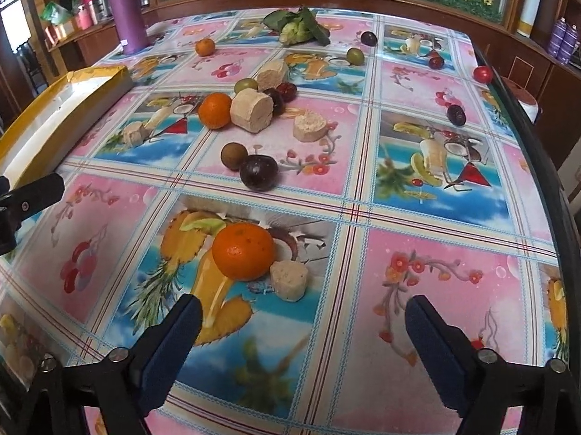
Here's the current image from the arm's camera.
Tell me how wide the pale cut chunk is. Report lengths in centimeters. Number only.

2.1

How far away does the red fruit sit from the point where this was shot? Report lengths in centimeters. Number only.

31.6

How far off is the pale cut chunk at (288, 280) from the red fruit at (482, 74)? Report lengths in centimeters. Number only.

41.5

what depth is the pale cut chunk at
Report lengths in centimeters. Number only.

14.8

